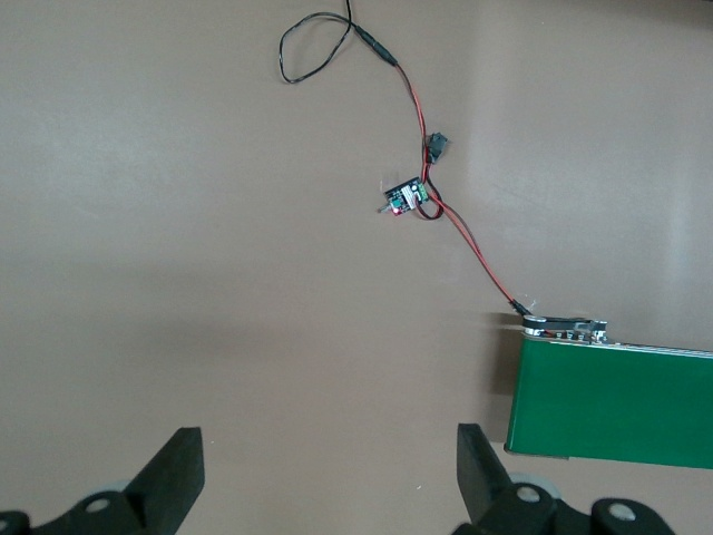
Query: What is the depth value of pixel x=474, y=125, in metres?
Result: 0.569 m.
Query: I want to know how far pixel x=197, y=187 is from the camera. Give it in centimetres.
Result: 56.8 cm.
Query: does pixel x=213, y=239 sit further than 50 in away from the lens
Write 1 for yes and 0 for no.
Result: 0
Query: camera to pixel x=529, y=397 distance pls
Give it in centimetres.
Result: 54.4 cm.
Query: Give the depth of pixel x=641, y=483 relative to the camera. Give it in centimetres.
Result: 63.7 cm.
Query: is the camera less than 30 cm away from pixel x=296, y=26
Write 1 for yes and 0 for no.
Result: 0
